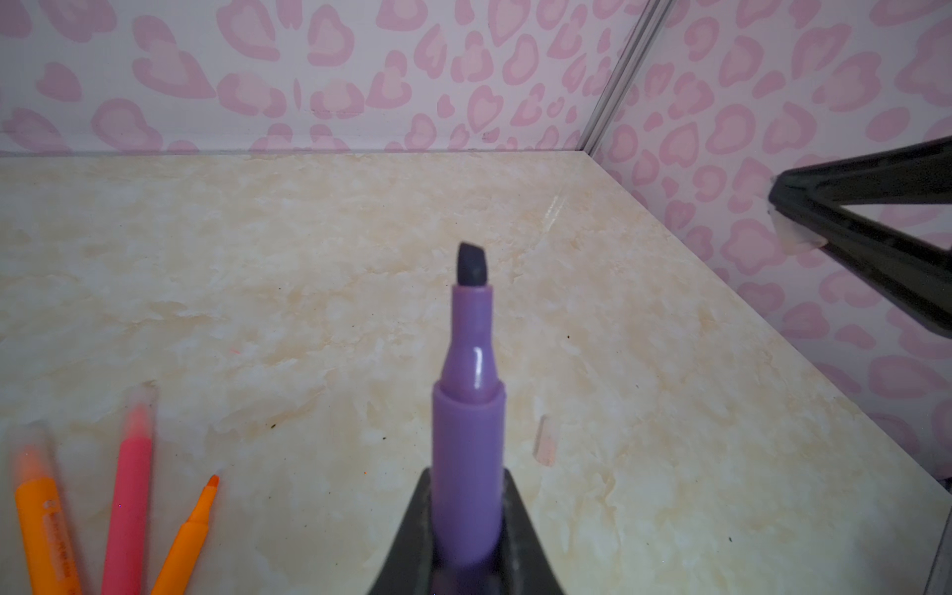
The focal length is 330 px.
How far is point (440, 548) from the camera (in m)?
0.065
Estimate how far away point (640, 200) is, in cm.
71.0
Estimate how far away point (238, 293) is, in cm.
31.3
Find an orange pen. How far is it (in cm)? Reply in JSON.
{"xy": [186, 546], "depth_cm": 19.2}
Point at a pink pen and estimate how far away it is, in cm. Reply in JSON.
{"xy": [130, 494], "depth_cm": 20.0}
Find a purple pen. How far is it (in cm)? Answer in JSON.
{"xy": [467, 389], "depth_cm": 6.2}
